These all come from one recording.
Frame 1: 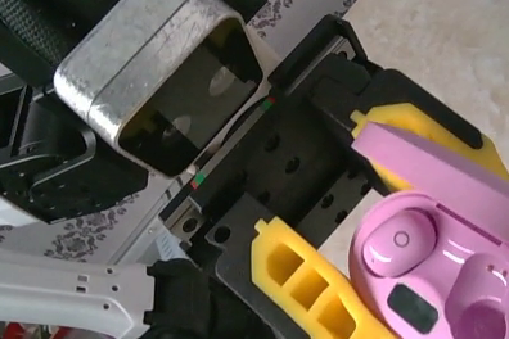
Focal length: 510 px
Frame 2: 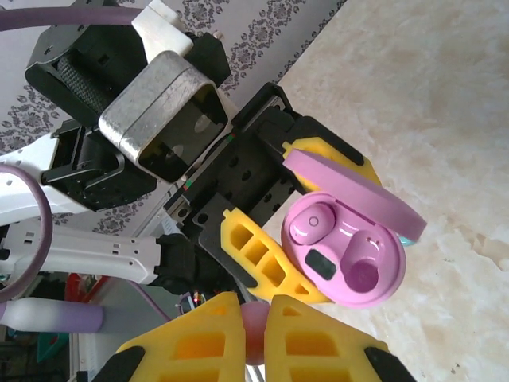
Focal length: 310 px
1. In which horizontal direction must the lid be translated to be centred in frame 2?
left
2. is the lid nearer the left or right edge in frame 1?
right
